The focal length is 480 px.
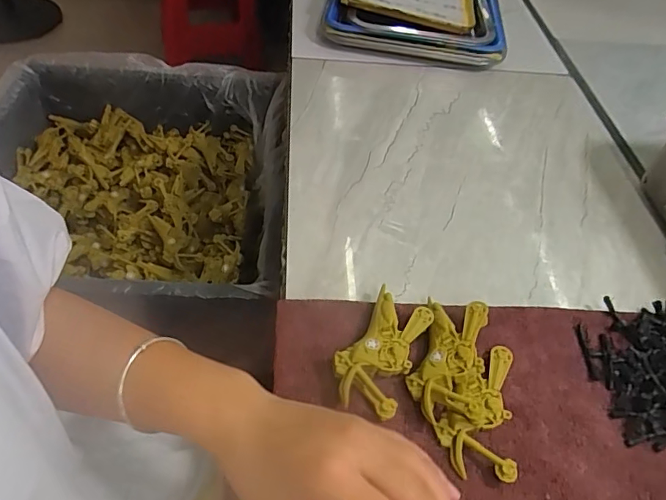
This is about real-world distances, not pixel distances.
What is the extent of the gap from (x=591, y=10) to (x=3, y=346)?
1.092 m

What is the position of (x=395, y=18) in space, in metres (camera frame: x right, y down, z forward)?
(0.086, -0.322, 0.669)

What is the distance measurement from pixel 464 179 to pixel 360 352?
26.1 centimetres

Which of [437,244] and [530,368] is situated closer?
[530,368]

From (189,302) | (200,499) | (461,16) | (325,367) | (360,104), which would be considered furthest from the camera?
(461,16)

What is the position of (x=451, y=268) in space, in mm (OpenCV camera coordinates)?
(109, 17, 457)

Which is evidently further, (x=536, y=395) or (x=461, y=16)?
(x=461, y=16)

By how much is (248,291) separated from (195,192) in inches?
12.66

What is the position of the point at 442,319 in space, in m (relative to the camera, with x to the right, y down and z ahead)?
(0.085, 0.054, 0.387)

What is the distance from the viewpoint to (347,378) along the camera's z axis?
1.155 ft

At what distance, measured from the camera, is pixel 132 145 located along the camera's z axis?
31.85 inches

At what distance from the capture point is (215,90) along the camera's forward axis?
30.06 inches

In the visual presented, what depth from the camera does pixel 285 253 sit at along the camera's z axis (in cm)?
45.0

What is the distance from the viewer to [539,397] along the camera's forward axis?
1.234ft

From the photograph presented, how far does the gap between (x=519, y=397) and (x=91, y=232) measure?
64.0cm

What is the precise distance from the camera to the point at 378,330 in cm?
37.8

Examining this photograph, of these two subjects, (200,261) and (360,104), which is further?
(200,261)

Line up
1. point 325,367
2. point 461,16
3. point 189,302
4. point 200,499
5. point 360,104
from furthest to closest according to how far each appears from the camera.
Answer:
point 461,16, point 360,104, point 189,302, point 200,499, point 325,367

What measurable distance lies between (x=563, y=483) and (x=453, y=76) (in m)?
0.514

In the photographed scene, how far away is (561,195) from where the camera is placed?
0.530 m

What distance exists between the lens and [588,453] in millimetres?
352

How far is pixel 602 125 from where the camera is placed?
62.0cm

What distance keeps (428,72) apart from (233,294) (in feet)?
1.321
